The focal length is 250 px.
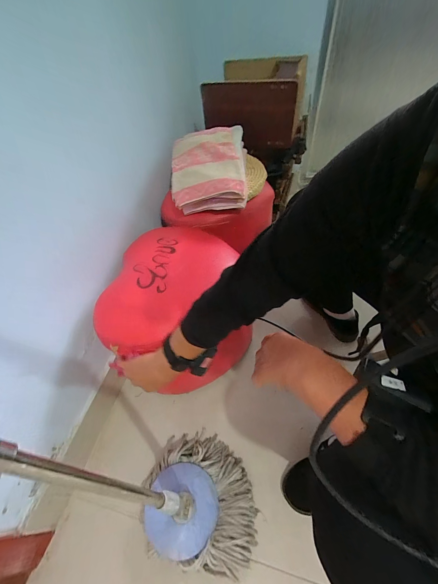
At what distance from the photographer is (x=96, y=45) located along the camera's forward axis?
10.05 inches

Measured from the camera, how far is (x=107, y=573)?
1.733 ft

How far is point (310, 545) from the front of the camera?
0.528 m

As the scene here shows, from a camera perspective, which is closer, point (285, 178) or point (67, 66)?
point (67, 66)

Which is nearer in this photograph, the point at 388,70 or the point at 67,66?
the point at 67,66

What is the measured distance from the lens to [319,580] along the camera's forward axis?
48.6 centimetres

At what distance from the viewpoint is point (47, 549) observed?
0.543m

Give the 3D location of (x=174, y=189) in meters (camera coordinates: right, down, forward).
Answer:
(-0.116, -0.270, 0.653)

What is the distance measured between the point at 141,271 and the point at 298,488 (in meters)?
0.615

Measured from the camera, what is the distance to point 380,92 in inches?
50.46

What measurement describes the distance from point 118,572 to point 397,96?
7.243 ft

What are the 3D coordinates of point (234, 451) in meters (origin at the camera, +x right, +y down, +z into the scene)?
(0.042, 0.424, 0.657)

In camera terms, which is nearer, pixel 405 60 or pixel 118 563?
pixel 118 563

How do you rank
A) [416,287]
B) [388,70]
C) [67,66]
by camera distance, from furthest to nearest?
1. [388,70]
2. [67,66]
3. [416,287]

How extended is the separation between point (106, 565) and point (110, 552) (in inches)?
0.82

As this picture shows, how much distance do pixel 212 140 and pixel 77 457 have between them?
3.137ft

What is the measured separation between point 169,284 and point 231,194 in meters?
0.303

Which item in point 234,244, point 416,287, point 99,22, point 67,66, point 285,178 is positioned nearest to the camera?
point 99,22

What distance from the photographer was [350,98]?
46.57 inches

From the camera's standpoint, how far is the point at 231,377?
2.459ft

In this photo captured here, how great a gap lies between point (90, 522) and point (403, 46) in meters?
2.138

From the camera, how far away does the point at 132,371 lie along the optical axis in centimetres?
49.5

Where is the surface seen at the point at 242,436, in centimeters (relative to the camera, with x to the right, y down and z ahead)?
(6.6, 39.8, 68.3)
